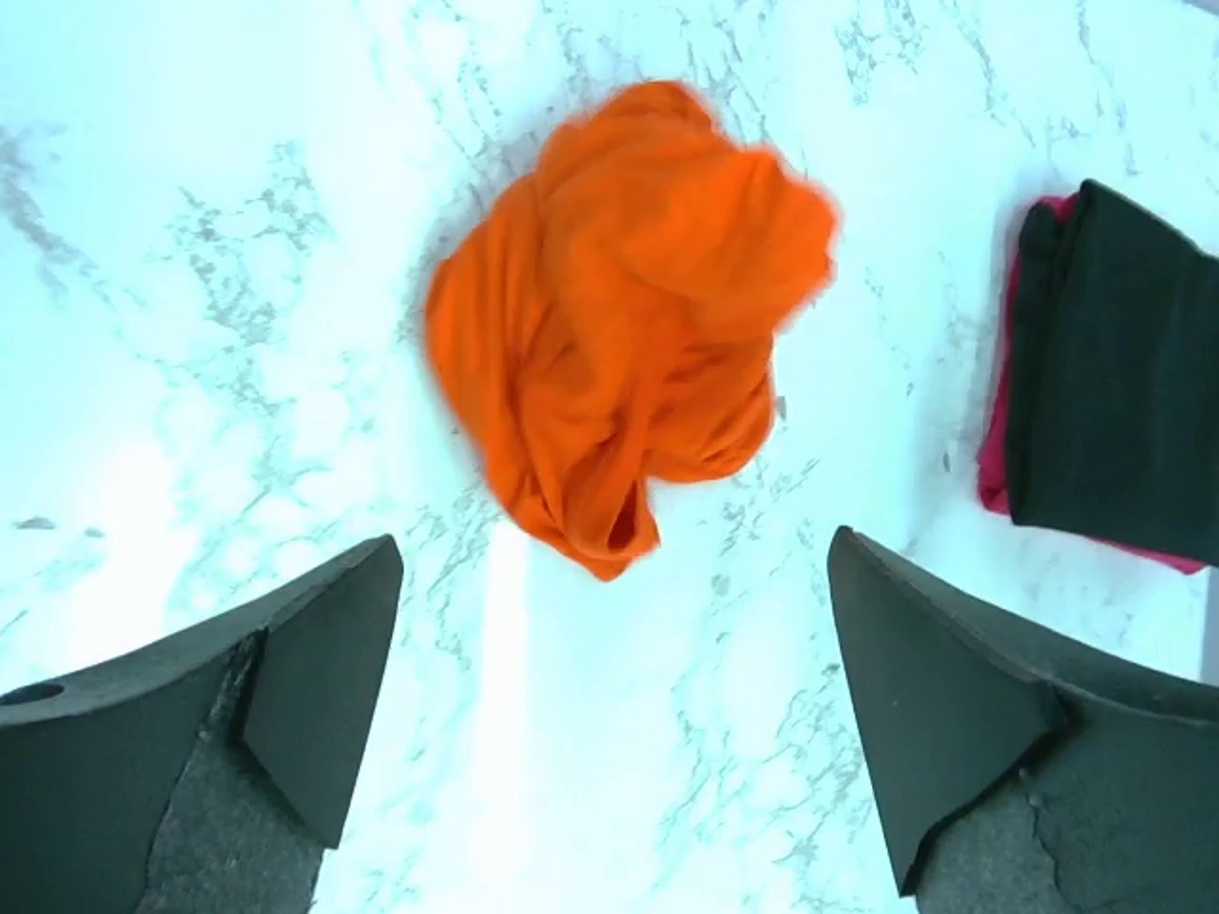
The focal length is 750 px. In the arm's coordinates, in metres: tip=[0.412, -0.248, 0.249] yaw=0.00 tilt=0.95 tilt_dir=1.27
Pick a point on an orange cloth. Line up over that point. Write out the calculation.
Orange cloth: pixel (606, 315)
Spot straight below the gripper: (436, 502)
Gap right in the picture ≈ 0.062 m
Gap up in the picture ≈ 0.083 m
Picture right, in the arm's axes = (cos(yaw), sin(yaw)) = (cos(0.00), sin(0.00)) = (1.000, 0.000)
Picture up, in the arm's axes = (-sin(yaw), cos(yaw)) = (0.000, 1.000)
Move = gap right × picture right + gap up × picture up = 0.062 × (1.000, 0.000) + 0.083 × (0.000, 1.000) = (0.062, 0.083) m
New position = tip + move = (0.412, -0.248) + (0.062, 0.083) = (0.474, -0.165) m
Length of the move = √(0.062² + 0.083²) = 0.104 m
Lined up to begin with (within 0.02 m)? 0.104 ≥ 0.02, so no
